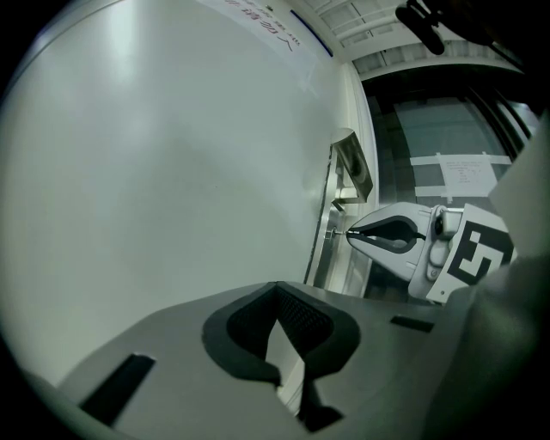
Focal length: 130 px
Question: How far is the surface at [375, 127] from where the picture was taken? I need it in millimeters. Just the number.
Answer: 515

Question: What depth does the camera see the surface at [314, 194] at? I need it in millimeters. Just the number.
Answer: 182

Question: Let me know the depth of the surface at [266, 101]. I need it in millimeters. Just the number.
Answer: 119

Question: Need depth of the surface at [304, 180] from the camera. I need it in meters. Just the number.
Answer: 0.166

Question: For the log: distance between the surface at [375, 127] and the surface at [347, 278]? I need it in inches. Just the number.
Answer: 31.2

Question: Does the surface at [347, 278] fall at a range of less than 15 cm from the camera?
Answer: no

